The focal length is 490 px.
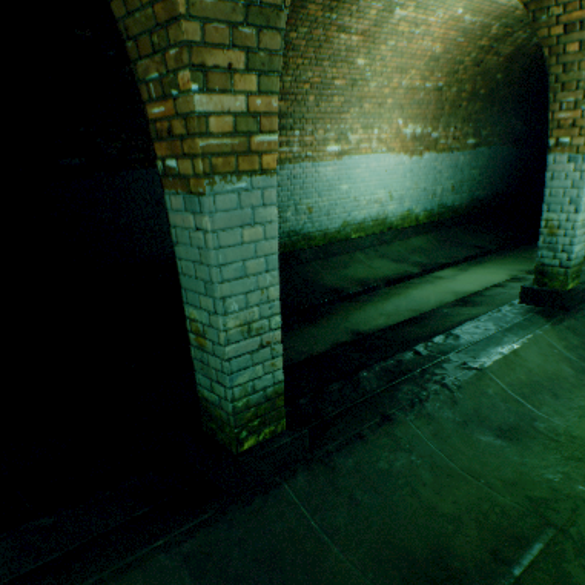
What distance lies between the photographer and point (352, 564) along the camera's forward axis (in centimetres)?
270

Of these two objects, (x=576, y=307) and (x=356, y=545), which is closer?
(x=356, y=545)

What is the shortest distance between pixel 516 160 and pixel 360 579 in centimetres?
1479

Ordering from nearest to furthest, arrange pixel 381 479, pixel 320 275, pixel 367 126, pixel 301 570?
1. pixel 301 570
2. pixel 381 479
3. pixel 320 275
4. pixel 367 126

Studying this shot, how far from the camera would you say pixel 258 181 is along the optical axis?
2.79 metres

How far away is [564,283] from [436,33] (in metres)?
6.19

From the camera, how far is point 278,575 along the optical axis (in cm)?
257

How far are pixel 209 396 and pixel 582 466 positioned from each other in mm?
2884

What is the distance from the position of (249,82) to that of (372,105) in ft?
27.5

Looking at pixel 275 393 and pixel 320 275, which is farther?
pixel 320 275

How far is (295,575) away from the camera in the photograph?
2.59m

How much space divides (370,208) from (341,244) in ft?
4.00

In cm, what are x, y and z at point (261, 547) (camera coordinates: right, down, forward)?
(-18, 149, 268)

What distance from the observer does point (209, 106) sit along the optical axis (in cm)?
250

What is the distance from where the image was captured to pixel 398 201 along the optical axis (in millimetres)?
11668

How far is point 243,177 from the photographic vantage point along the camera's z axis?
8.91ft

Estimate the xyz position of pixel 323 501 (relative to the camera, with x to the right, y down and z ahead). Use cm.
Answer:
(20, 136, 303)

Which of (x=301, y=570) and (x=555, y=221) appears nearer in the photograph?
(x=301, y=570)

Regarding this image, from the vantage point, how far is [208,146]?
8.33ft

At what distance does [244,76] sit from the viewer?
259 cm

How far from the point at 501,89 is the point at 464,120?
144 centimetres

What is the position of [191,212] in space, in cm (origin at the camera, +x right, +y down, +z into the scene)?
(-55, -41, 274)

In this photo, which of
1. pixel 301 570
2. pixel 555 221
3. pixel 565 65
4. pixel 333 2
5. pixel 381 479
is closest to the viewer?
pixel 301 570
